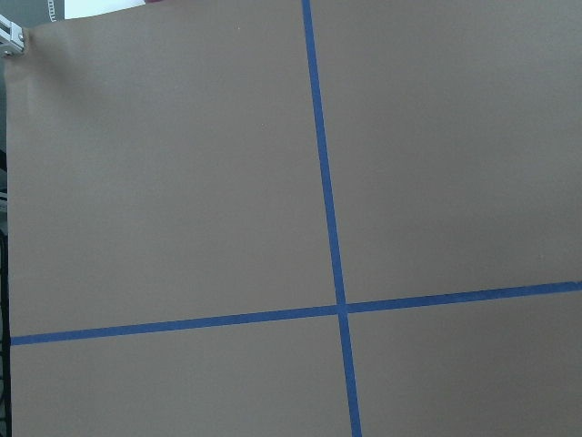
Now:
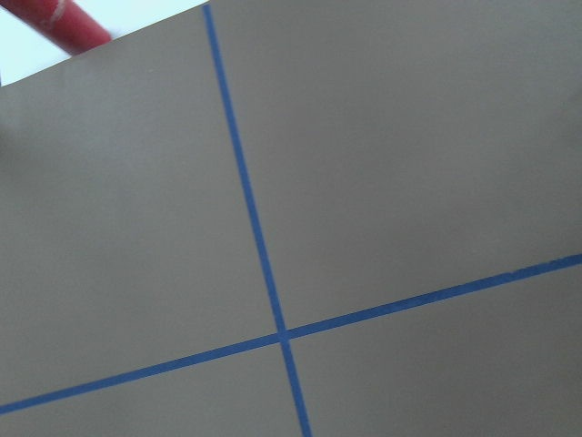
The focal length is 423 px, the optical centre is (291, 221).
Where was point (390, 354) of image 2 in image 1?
[447, 341]
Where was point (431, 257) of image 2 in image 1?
[500, 254]
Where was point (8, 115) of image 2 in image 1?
[83, 47]
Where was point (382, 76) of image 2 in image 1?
[477, 72]
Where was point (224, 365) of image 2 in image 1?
[277, 329]
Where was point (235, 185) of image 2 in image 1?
[313, 155]
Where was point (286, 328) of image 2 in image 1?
[346, 301]
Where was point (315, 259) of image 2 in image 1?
[384, 239]
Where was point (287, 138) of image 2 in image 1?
[373, 117]
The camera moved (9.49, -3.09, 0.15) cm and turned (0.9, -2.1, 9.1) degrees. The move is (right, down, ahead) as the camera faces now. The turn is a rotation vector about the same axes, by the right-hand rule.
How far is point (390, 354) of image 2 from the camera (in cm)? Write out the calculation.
Same point in image 1: (447, 341)
Lens distortion: small
Corrected for the turn = (447, 341) rotated by (-0.9, 2.1, -9.1) degrees = (484, 322)
Parallax in x = 484 - 390 = 94 px
Pixels from centre = 484 - 291 = 193 px
Depth = (focal length · move right - pixels from centre · move ahead) / parallax = (423 · 9.49 - 193 · 0.15) / 94 = (4014.27 - 28.95) / 94 = 3985.32 / 94 = 42.4 cm
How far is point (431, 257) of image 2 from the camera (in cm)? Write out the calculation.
Same point in image 1: (500, 254)
Lens distortion: small
Corrected for the turn = (500, 254) rotated by (-0.9, 2.1, -9.1) degrees = (523, 226)
Parallax in x = 523 - 431 = 92 px
Pixels from centre = 523 - 291 = 232 px
Depth = (focal length · move right - pixels from centre · move ahead) / parallax = (423 · 9.49 - 232 · 0.15) / 92 = (4014.27 - 34.8) / 92 = 3979.47 / 92 = 43.3 cm
